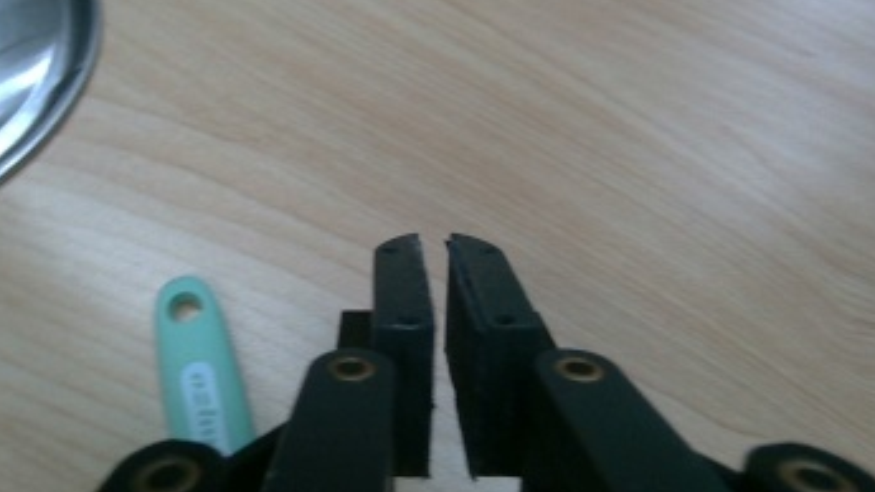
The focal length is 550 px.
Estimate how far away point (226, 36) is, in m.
0.170
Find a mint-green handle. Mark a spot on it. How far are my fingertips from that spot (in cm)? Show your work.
Where the fingertips would meet: at (430, 288), depth ≈ 11.2 cm
Mint-green handle: at (204, 389), depth ≈ 12.2 cm
Forward = object depth - fingertip depth = 12.2 - 11.2 = 1.0 cm
Right of the fingertips ≈ -4.9 cm
Down from the fingertips ≈ 2.3 cm
Straight-line distance = sqrt(forward^2 + right^2 + down^2) = sqrt(1.0^2 + (-4.9)^2 + 2.3^2) = 5.5 cm
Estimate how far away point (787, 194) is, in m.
0.176
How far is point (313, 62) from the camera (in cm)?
17.0
